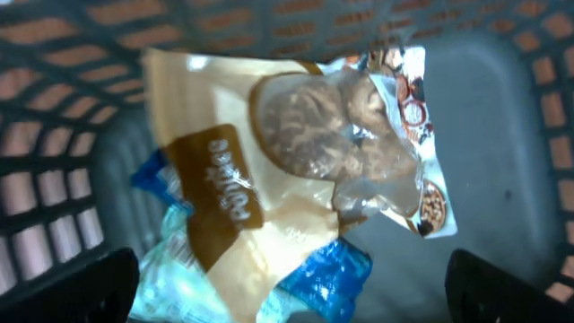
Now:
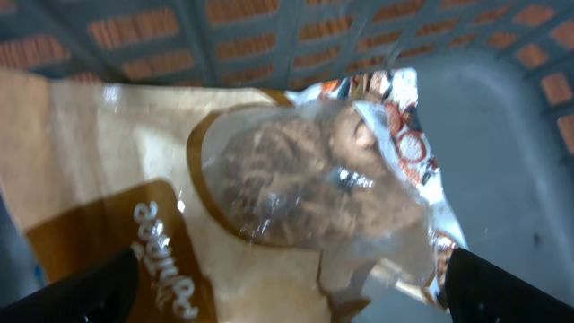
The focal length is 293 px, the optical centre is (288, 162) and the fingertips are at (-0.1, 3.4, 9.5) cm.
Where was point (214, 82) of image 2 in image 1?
[265, 55]
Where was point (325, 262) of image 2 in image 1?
[338, 191]
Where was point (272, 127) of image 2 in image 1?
[304, 91]
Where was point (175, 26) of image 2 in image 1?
[248, 17]
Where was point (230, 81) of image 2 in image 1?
[277, 54]
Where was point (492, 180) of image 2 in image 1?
[479, 145]
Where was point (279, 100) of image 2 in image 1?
[311, 70]
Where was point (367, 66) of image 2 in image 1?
[386, 44]
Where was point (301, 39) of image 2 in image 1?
[335, 22]
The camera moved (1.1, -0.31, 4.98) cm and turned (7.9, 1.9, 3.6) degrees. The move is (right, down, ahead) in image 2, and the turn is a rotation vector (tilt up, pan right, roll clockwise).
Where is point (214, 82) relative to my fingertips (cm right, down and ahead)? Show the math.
In image 1: (265, 55)
Lens distortion: small
Without the rotation = (265, 55) rotated by (-7.9, -1.9, -3.6) degrees = (251, 100)
Shift in x = 251 - 214 = 37 px
Pixels from centre = 251 - 288 = -37 px
Depth = (focal length · move right - pixels from centre · move ahead) / shift = (293 · 1.1 - (-37) · 4.98) / 37 = (322.3 - (-184.26)) / 37 = 506.56 / 37 = 13.7 cm
Right of the camera = (x - centre x) · depth / focal length = (214 - 288) · 13.7 / 293 = -3.5 cm
Down from the camera = (y - centre y) · depth / focal length = (82 - 162) · 13.7 / 293 = -3.7 cm
Offset = (right, down, depth) - fingertips = (-3.5, -3.7, 13.7) - (-0.1, 3.4, 9.5) = (-3.4, -7.1, 4.2) cm
Between the fingers? no
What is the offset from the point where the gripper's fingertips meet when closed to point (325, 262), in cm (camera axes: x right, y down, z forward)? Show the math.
In image 1: (338, 191)
Lens distortion: small
Without the rotation = (338, 191) rotated by (-7.9, -1.9, -3.6) degrees = (332, 229)
Shift in y = 229 - 262 = -33 px
Pixels from centre = 229 - 162 = 67 px
Depth = (focal length · move down - pixels from centre · move ahead) / shift = (293 · (-0.31) - 67 · 4.98) / (-33) = (-90.83 - 333.66) / (-33) = -424.49 / (-33) = 12.9 cm
Right of the camera = (x - centre x) · depth / focal length = (325 - 288) · 12.9 / 293 = 1.6 cm
Down from the camera = (y - centre y) · depth / focal length = (262 - 162) · 12.9 / 293 = 4.4 cm
Offset = (right, down, depth) - fingertips = (1.6, 4.4, 12.9) - (-0.1, 3.4, 9.5) = (1.7, 1.0, 3.4) cm
Between the fingers? no
